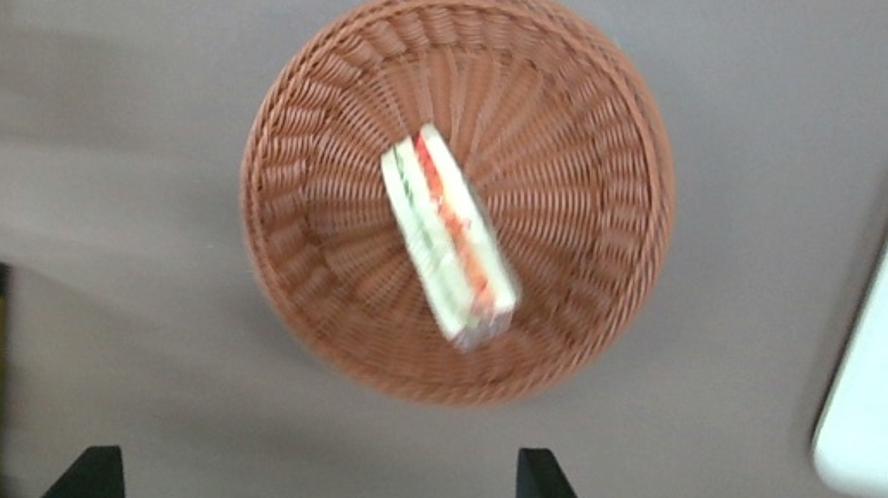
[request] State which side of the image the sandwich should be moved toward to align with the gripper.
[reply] Left
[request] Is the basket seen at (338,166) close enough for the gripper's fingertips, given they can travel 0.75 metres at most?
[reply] Yes
